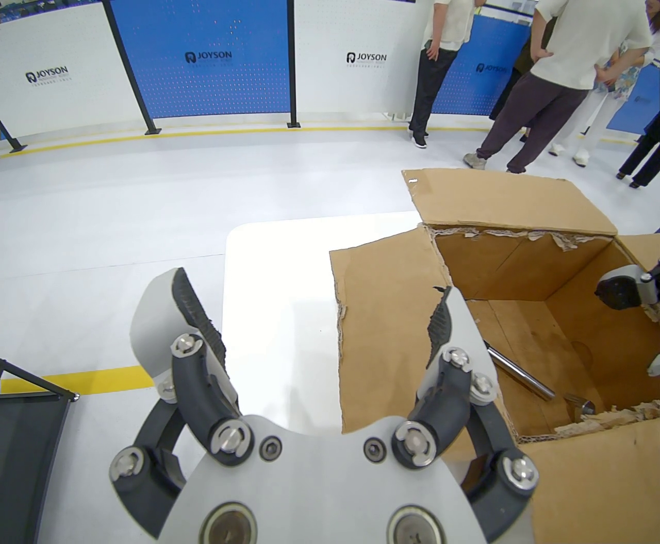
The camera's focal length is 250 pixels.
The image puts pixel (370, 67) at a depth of 2.43 m.
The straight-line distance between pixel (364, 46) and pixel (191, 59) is 1.64 m.
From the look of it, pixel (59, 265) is 1.30 m from the camera.
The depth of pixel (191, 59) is 2.13 m.
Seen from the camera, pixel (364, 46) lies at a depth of 2.28 m.
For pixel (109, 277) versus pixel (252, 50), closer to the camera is pixel (109, 277).
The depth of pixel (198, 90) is 2.33 m.
